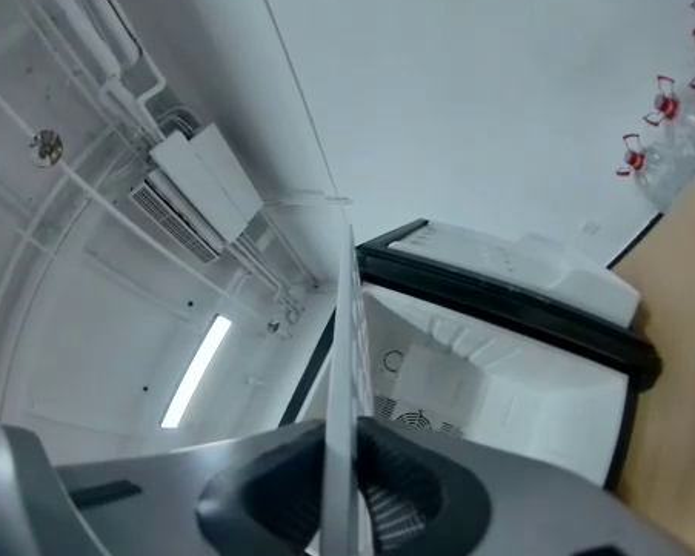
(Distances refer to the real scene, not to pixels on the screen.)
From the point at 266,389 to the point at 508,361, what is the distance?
3.333 meters

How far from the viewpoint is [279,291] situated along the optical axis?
3023 mm

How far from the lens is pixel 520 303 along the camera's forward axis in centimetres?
23.6

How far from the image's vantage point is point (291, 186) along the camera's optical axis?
209.8cm

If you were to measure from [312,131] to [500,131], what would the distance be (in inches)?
45.76

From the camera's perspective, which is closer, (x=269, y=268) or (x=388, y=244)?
(x=388, y=244)

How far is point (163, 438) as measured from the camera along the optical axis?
75.12 inches

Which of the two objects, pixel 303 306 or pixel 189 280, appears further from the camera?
pixel 303 306

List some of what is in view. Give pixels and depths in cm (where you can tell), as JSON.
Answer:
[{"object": "fridge", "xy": [508, 381], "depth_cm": 38.4}, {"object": "shelf", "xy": [343, 410]}]

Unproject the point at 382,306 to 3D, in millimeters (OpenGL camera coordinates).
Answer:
(55, -45, -362)

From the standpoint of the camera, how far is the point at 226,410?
255.6 cm

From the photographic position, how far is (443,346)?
1.293 ft

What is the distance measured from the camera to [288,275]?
10.673 feet

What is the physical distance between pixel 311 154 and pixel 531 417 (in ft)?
6.299

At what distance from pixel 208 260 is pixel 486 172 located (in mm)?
2190

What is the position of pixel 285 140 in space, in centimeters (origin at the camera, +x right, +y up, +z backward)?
(-47.9, 106.8, -165.2)

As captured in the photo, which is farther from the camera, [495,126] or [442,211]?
[442,211]

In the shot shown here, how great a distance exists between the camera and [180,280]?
2125 millimetres
